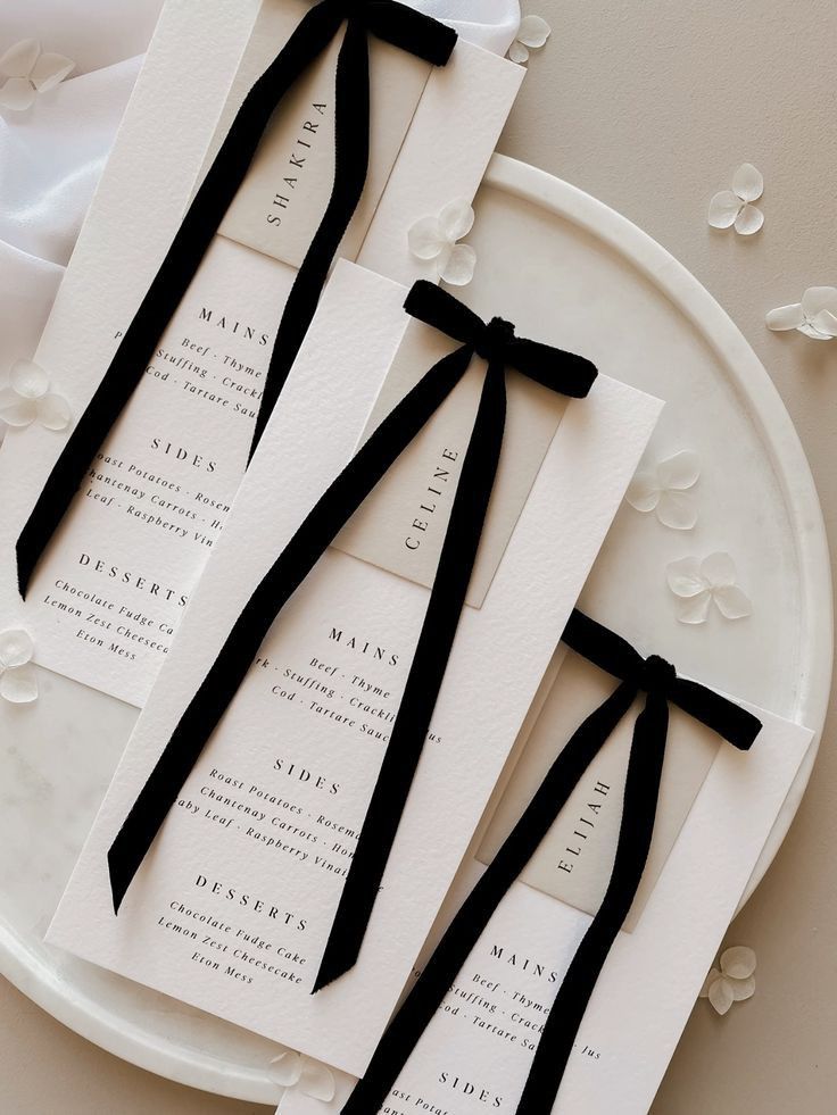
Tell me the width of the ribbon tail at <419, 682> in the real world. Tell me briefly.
About 0.3 inches across.
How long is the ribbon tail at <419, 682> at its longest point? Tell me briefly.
Looks like 7.2 inches.
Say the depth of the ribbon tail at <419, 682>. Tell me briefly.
16.7 inches from the camera.
